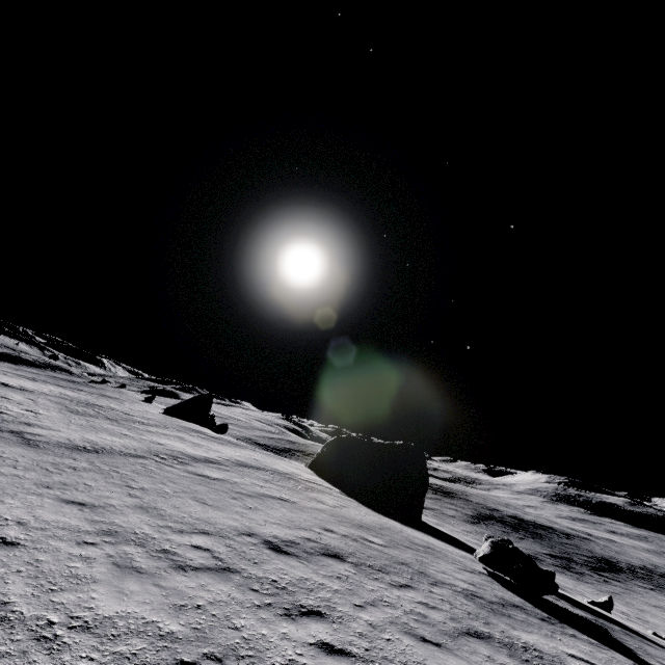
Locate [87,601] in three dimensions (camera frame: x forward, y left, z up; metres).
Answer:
(5.04, 3.71, -4.07)

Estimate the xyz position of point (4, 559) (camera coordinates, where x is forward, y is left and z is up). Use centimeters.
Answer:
(559, 551, -382)

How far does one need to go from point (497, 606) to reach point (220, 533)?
830 centimetres

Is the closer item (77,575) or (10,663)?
(10,663)

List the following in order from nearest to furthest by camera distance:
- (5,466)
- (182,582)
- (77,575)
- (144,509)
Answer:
1. (77,575)
2. (182,582)
3. (144,509)
4. (5,466)

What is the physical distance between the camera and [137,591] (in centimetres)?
561

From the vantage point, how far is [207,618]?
5.35 meters

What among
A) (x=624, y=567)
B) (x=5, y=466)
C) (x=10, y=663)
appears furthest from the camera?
(x=624, y=567)

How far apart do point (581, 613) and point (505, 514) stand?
72.4 meters

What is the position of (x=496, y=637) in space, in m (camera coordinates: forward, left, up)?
(7.59, -3.73, -6.96)

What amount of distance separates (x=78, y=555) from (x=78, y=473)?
676cm

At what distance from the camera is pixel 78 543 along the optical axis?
676cm

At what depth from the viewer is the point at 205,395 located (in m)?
71.3

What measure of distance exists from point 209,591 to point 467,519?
218ft

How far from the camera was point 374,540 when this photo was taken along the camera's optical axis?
13039 mm

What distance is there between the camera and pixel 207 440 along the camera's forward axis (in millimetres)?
31797

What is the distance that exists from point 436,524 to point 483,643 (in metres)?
43.1

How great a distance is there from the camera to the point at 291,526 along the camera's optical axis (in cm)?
1185

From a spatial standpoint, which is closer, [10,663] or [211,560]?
[10,663]

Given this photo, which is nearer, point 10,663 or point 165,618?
point 10,663

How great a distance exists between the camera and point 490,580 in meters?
12.5

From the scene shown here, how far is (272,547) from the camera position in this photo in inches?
369

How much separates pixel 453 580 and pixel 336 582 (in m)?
5.29
